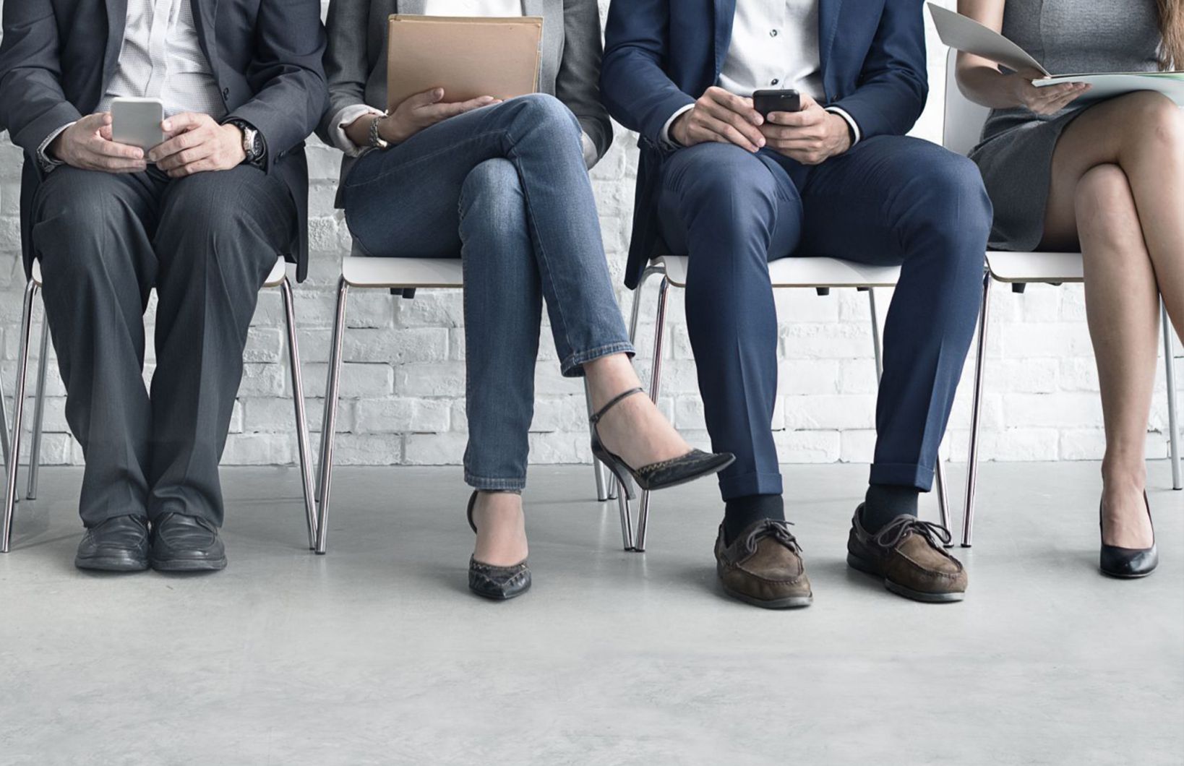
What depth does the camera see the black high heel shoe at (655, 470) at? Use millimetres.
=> The black high heel shoe at (655, 470) sits about 2643 mm away.
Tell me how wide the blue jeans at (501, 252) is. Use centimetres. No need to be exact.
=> I'd put it at 35 cm.
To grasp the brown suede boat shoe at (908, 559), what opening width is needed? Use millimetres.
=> Somewhere near 119 mm.
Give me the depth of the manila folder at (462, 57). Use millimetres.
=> 2902 mm.
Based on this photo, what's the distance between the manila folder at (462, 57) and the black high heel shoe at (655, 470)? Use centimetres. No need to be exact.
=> Around 74 cm, point to point.
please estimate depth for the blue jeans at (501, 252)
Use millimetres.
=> Depth: 2779 mm.
